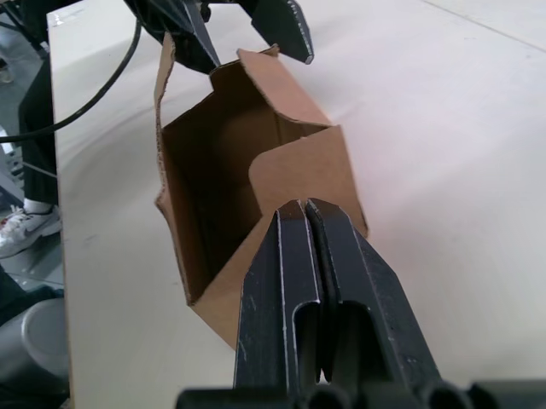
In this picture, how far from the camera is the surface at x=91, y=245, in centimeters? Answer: ~23.9 centimeters.
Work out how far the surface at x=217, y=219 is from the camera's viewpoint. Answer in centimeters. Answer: ~18.3 centimeters.
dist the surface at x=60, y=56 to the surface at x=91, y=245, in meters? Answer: ~0.325 meters.
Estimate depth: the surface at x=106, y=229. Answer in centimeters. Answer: ~24.6 centimeters.
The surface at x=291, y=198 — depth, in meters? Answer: ~0.107 meters.
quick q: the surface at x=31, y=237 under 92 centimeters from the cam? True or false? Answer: False.
